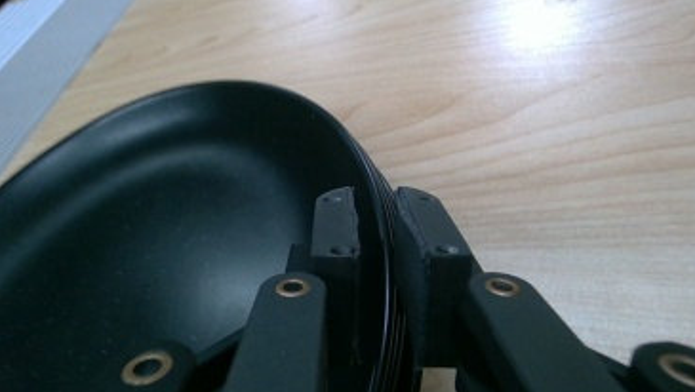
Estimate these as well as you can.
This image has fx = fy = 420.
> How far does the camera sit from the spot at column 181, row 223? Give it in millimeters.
185 mm
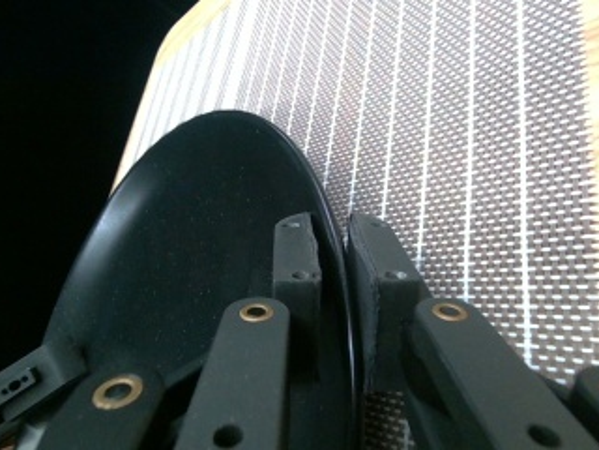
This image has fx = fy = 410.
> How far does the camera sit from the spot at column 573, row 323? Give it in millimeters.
77 mm
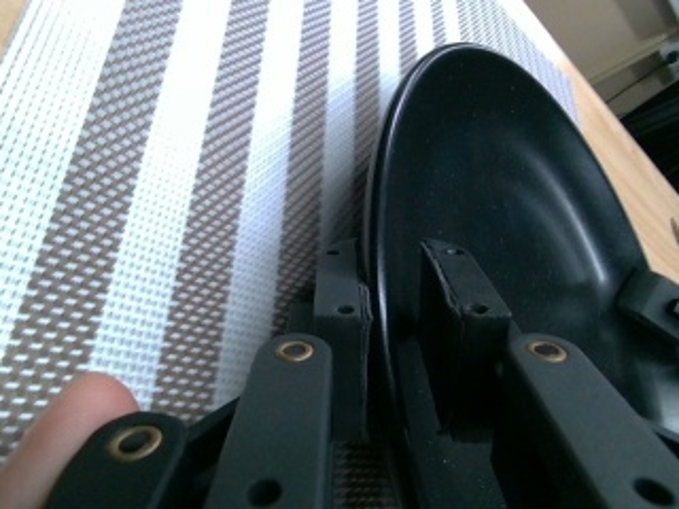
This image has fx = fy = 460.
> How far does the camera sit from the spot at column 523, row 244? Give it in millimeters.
199 mm
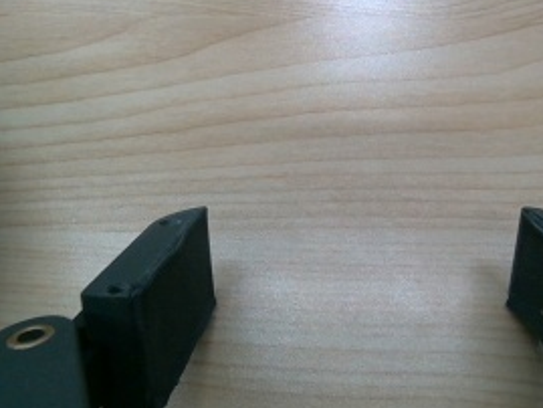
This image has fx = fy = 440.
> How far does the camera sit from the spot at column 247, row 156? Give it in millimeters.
128 mm
